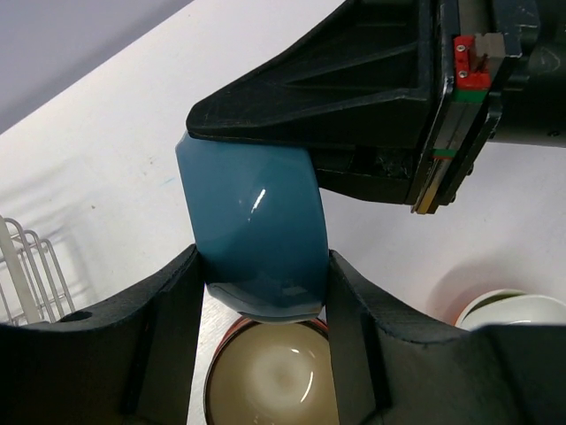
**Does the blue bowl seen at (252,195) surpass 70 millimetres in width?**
No

